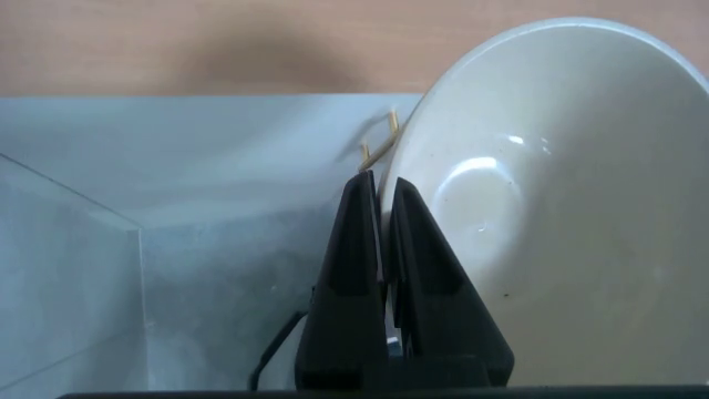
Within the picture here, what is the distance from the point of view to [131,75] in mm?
218

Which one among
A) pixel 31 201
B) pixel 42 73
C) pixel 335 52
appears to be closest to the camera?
pixel 42 73

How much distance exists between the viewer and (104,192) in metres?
0.475

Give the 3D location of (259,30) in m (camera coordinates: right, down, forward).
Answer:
(-0.064, -0.117, 0.243)

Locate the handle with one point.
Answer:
[380,153]

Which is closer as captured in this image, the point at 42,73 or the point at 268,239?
the point at 42,73

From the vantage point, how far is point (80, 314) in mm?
526

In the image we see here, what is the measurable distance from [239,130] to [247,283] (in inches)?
27.08

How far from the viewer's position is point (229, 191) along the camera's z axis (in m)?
0.575

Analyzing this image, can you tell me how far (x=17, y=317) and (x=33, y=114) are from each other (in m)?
0.295

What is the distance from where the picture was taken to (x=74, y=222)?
536 mm

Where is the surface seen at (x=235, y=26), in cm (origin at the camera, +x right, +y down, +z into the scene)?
(-7.8, -11.8, 23.8)

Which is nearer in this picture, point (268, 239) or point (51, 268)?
point (51, 268)

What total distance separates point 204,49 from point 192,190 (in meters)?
0.337

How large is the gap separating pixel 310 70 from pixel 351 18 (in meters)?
0.053

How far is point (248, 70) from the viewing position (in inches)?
9.42

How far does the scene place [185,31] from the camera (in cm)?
22.8

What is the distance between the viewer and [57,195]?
471 millimetres
